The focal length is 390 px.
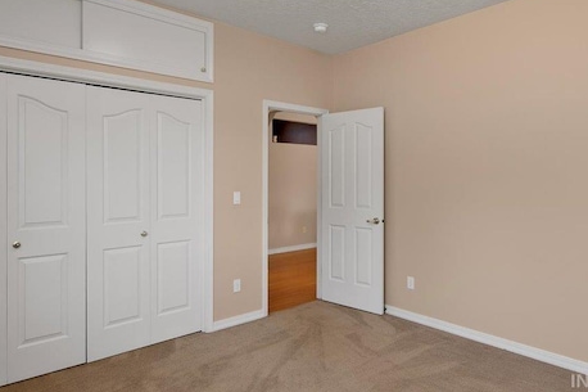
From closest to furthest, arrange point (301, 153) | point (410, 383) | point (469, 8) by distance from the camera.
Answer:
point (410, 383), point (469, 8), point (301, 153)

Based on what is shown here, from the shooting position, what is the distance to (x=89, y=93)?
115 inches

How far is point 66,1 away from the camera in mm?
2779

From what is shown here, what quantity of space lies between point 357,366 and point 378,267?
1205 millimetres

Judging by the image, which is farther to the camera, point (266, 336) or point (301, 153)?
point (301, 153)

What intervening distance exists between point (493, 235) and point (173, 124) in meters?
2.79

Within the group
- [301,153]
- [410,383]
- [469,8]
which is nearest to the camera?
[410,383]

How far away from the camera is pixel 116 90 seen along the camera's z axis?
3054 millimetres

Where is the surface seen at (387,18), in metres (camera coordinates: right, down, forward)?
(0.81, -1.55, 3.31)

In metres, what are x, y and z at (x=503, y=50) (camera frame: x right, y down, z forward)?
(1.67, -1.16, 2.97)

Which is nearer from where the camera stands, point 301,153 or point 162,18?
point 162,18

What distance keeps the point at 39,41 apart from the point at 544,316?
4.03 meters

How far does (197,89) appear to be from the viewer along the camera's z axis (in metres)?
3.39

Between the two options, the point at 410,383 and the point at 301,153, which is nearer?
the point at 410,383

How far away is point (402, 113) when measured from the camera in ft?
12.3

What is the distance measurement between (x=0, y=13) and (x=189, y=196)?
5.73ft

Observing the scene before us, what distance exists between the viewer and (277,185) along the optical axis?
6.96m

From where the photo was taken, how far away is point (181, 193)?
134 inches

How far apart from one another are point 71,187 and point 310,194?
491cm

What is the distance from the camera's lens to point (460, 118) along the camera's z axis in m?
3.30

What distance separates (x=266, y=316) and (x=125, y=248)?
1485 mm

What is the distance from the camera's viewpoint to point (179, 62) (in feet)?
10.8

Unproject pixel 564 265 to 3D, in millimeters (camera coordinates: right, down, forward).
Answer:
(1934, 494, 2713)
